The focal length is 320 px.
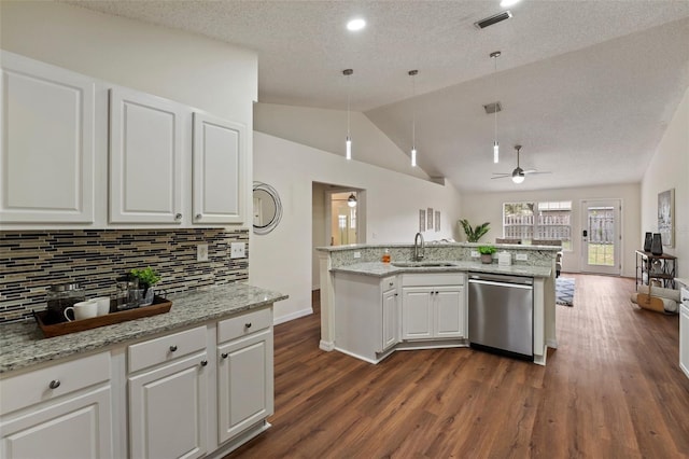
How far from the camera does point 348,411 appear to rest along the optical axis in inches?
91.2

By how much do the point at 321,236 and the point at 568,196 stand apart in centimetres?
721

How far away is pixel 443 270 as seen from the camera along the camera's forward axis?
3.33 m

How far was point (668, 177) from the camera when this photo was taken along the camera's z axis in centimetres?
519

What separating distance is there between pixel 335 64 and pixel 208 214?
1.98m

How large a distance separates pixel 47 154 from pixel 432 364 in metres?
3.14

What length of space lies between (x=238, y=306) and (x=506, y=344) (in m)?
2.64

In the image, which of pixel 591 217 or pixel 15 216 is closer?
pixel 15 216

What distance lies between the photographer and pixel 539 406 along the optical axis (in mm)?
2357

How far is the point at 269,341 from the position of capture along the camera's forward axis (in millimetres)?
2020

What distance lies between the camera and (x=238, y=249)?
257cm

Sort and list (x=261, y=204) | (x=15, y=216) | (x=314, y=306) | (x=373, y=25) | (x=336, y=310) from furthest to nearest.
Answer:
(x=314, y=306)
(x=261, y=204)
(x=336, y=310)
(x=373, y=25)
(x=15, y=216)

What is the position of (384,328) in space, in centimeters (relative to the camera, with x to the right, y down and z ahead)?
(39, 95, 311)

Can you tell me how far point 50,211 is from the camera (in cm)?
147

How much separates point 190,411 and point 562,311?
5.17m

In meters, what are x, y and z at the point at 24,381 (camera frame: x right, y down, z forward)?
(-1.15, 0.55, 1.16)

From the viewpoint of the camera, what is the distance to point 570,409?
2.31m

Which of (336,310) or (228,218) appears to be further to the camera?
(336,310)

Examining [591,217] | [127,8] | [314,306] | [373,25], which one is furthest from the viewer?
[591,217]

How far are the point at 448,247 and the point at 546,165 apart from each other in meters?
5.00

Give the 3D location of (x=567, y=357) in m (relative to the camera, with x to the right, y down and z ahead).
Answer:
(2.22, 1.27, 3.20)

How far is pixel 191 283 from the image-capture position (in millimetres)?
2271

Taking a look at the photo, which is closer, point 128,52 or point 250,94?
point 128,52
